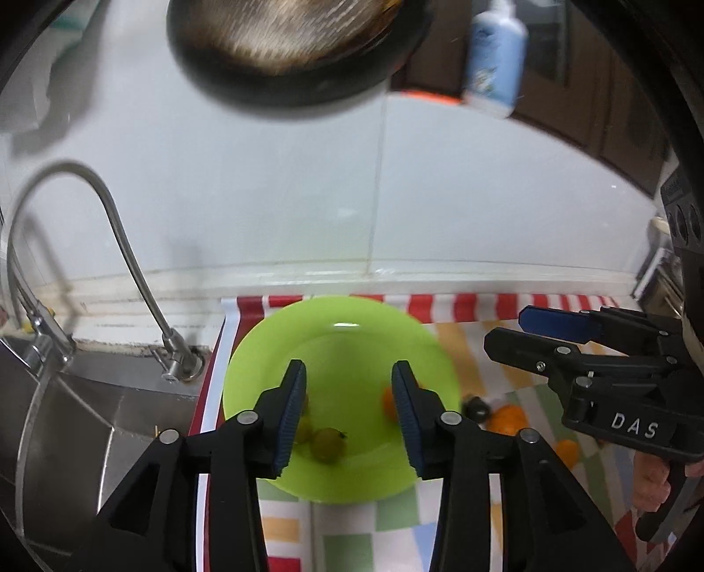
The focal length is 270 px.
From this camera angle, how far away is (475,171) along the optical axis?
24.2 centimetres

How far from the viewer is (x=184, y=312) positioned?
30.9 cm

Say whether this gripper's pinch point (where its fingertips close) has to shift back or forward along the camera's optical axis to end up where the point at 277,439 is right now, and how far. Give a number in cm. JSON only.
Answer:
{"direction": "back", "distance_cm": 5.9}

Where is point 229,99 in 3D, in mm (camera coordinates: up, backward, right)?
(172, -169, -103)

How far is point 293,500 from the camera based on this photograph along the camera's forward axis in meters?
0.169

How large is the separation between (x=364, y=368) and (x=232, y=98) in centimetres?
28.2

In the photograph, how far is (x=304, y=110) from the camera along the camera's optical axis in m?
0.192

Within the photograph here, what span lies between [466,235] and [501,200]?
2.48 inches

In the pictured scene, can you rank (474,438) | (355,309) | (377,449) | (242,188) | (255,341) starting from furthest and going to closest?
(355,309) → (255,341) → (242,188) → (377,449) → (474,438)

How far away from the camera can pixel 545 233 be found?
0.300 m

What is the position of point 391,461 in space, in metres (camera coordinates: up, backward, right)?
(-0.133, -0.190, 0.035)

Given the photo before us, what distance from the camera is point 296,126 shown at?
202mm

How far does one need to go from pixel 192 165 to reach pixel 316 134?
0.412ft

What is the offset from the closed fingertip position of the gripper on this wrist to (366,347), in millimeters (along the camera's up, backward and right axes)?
(-17, -152, 18)

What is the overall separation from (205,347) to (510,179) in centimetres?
40.4

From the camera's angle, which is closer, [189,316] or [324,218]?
[324,218]

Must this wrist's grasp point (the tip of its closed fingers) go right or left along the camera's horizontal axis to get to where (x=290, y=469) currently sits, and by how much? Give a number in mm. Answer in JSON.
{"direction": "left", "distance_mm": 46}

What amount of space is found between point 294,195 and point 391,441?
245mm

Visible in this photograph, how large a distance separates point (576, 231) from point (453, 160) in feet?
0.842

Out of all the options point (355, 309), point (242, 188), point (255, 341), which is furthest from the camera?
point (355, 309)

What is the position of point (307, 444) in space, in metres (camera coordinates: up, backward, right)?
(-0.120, -0.198, -0.034)

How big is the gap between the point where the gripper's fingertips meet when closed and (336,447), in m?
0.099

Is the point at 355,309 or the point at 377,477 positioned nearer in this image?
the point at 377,477

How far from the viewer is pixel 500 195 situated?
0.857 feet

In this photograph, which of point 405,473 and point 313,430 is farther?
point 313,430

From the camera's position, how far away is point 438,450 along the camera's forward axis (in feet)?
0.217

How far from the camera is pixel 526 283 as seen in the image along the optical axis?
0.340 m
